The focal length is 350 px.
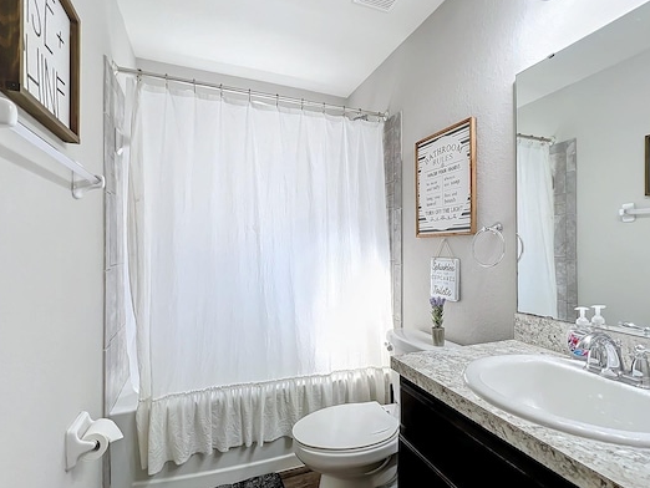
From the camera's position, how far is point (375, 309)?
2144 mm

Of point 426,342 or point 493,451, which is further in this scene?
point 426,342

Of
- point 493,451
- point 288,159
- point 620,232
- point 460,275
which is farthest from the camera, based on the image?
point 288,159

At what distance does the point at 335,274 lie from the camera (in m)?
2.06

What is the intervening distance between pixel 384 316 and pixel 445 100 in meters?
1.26

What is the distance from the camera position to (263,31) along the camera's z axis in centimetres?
202

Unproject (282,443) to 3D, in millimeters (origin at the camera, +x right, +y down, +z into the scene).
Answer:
(-238, 1127, 1960)

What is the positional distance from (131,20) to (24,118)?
57.7 inches

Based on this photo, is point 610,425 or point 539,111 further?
point 539,111

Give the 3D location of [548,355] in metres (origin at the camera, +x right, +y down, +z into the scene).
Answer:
(0.73, 0.36, 1.11)

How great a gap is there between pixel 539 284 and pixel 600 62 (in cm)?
73

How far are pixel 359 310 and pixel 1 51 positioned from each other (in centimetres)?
179

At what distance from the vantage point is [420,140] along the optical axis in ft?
6.42

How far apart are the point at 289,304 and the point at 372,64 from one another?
166cm

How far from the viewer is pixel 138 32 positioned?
81.4 inches

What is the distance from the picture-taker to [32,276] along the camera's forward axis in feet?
2.91

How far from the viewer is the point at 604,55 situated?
1.07 meters

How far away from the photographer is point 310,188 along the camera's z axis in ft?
6.64

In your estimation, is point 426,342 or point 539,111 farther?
point 426,342

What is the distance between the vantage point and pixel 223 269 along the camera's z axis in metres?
1.82

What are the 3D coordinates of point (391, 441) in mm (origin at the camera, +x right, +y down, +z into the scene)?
(286, 839, 1465)

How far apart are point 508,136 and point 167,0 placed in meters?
1.74

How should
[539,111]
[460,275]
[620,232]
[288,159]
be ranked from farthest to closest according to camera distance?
1. [288,159]
2. [460,275]
3. [539,111]
4. [620,232]
